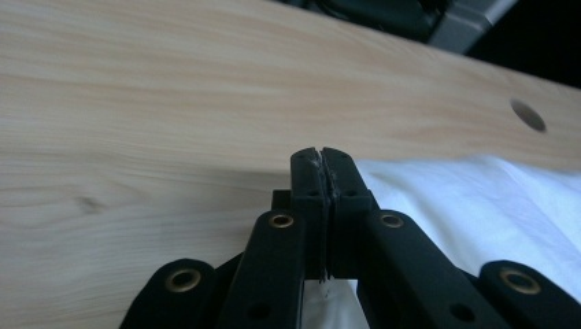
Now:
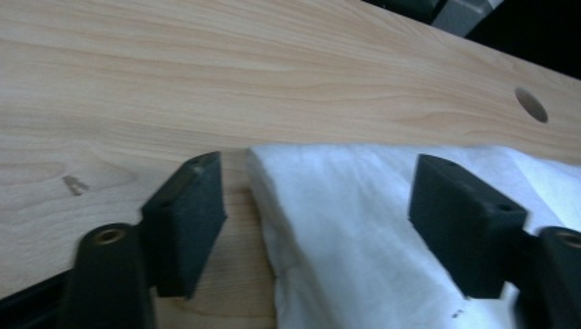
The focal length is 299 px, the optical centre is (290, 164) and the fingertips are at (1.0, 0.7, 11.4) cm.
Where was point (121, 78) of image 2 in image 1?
[131, 107]
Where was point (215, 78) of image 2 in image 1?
[218, 103]
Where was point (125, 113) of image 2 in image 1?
[136, 138]
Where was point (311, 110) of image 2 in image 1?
[309, 129]
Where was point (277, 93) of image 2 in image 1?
[276, 115]
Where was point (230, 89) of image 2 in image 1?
[232, 113]
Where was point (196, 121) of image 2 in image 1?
[201, 143]
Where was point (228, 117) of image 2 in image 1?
[230, 138]
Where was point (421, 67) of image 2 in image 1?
[416, 85]
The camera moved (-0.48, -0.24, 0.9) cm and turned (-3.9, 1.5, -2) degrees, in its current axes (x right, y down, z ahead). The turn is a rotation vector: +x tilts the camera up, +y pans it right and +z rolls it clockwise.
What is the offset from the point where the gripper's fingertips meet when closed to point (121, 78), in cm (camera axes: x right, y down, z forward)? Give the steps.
Match in image 1: (131, 107)
Lens distortion: small
With the camera's turn undone = (131, 107) rotated by (3.9, -1.5, 2) degrees = (121, 79)
Shift in y = 79 - 78 = 1 px, too small to triangulate
Depth by eye ≈ 14.5 cm
Right of the camera = (x - centre x) × depth / focal length = (121 - 290) × 14.5 / 299 = -8.2 cm
Down from the camera = (y - centre y) × depth / focal length = (78 - 164) × 14.5 / 299 = -4.2 cm
Offset = (right, down, depth) - fingertips = (-8.2, -4.2, 14.5) - (1.0, 0.7, 11.4) = (-9.2, -4.9, 3.1) cm
Between the fingers? no
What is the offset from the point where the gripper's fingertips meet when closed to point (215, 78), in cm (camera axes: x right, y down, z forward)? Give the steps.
Match in image 1: (218, 103)
Lens distortion: small
With the camera's turn undone = (218, 103) rotated by (3.9, -1.5, 2) degrees = (211, 78)
Shift in x = 211 - 215 = -4 px, too small to triangulate
Depth by eye ≈ 16.9 cm
Right of the camera = (x - centre x) × depth / focal length = (215 - 290) × 16.9 / 299 = -4.2 cm
Down from the camera = (y - centre y) × depth / focal length = (78 - 164) × 16.9 / 299 = -4.9 cm
Offset = (right, down, depth) - fingertips = (-4.2, -4.9, 16.9) - (1.0, 0.7, 11.4) = (-5.2, -5.6, 5.5) cm
Between the fingers? no
